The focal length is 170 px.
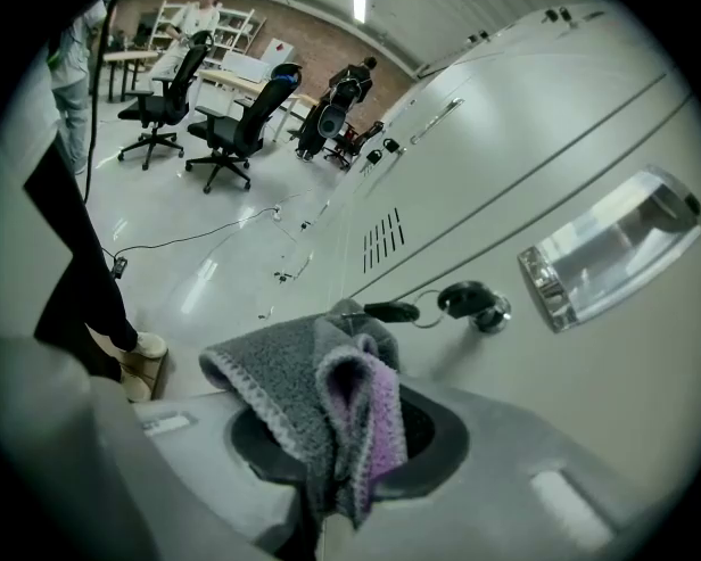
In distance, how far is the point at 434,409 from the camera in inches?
2.36

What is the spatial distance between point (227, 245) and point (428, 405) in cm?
143.9

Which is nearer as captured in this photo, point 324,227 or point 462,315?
point 462,315

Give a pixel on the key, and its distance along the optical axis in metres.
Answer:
(467, 299), 0.059 metres

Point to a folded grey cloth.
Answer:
(336, 390)

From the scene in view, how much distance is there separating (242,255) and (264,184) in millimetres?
936

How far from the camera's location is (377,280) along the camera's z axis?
0.166 meters

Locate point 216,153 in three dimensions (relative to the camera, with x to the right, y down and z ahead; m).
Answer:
(-1.216, -1.161, 1.126)

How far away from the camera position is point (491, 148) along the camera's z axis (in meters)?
0.098

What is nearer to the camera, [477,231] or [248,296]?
[477,231]

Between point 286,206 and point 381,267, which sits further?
point 286,206

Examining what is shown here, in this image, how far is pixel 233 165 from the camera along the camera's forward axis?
1.285 m

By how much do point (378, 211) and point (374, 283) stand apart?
11.9 cm

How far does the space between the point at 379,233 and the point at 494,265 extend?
139 mm

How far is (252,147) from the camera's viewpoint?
3.574 feet

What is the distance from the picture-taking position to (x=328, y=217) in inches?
19.48

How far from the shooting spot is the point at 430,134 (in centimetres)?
19.2

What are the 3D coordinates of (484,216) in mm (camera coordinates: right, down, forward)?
(87, -42, 91)

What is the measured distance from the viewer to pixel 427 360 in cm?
9.0
